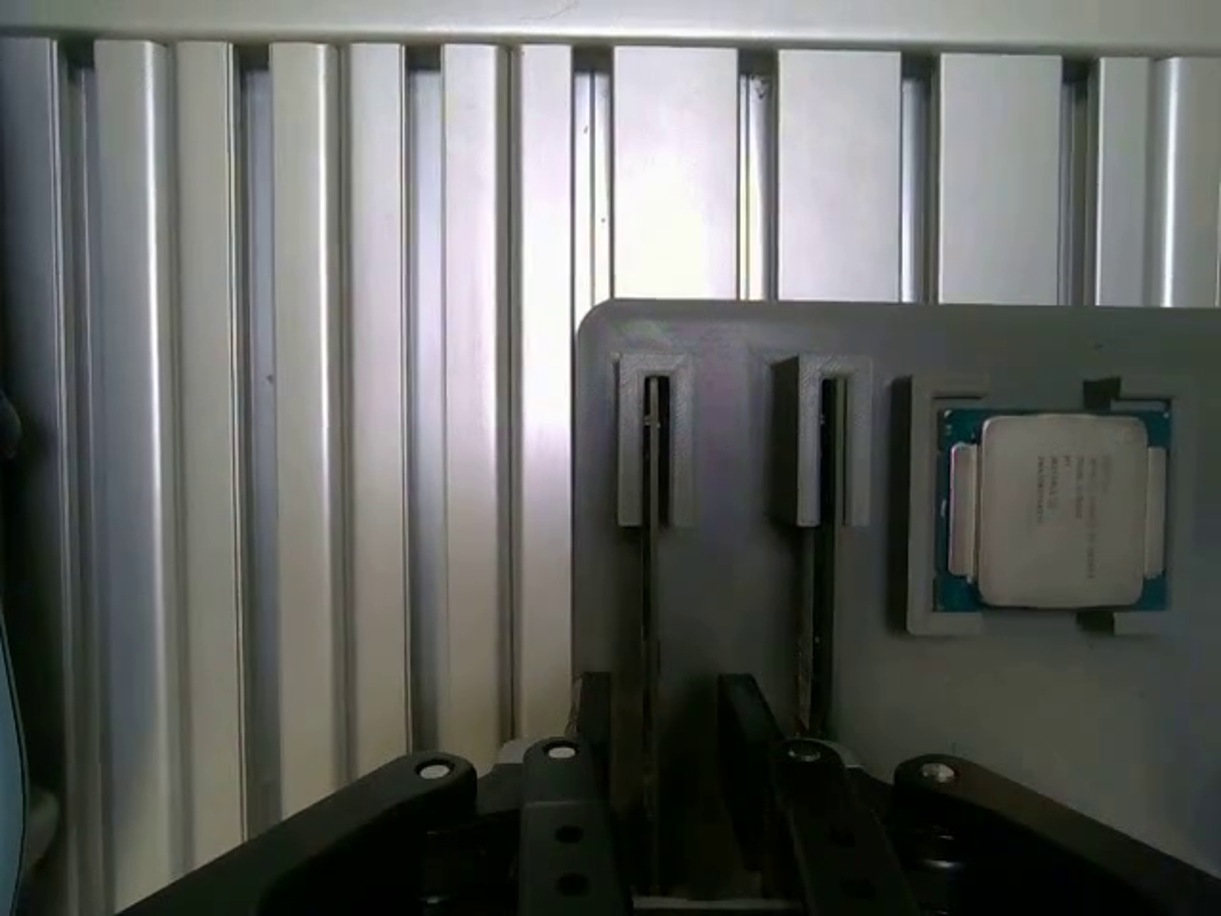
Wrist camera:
**Question:** Where is the processor chip relative to the ram in the image, left or right?
**Answer:** right

**Question:** From what you can see, is the processor chip too wide to fit between fingers opened to 4.5 in? (yes/no)
**Answer:** no

